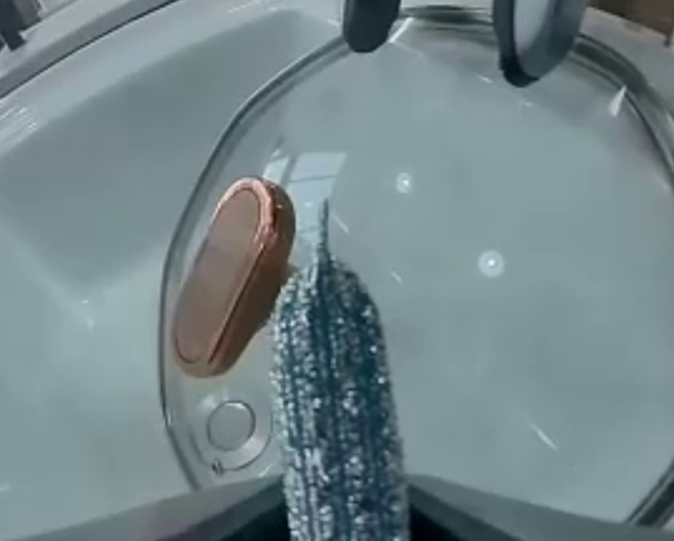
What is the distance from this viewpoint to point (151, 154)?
0.896 feet

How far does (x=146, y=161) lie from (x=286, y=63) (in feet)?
0.449

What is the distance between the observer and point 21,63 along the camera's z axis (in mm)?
472

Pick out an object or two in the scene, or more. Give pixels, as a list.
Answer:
- silver scrubber [347, 469]

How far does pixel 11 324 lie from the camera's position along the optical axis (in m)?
0.193

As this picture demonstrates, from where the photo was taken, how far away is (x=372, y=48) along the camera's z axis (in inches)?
6.59

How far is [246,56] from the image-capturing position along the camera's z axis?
0.270 meters

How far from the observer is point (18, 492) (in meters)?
0.124

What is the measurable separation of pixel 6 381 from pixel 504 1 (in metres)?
0.280

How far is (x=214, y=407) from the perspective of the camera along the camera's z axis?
0.816 feet

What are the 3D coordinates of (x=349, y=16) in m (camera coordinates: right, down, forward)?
(0.006, -0.114, 0.151)

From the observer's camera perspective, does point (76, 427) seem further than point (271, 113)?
No

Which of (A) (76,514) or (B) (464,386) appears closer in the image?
(A) (76,514)

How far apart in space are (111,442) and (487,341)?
25.5cm

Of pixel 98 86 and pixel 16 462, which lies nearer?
pixel 16 462

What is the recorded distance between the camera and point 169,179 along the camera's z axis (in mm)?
289

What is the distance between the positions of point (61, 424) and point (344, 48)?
276 mm

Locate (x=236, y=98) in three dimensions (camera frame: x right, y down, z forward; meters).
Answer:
(-0.080, -0.138, 0.282)
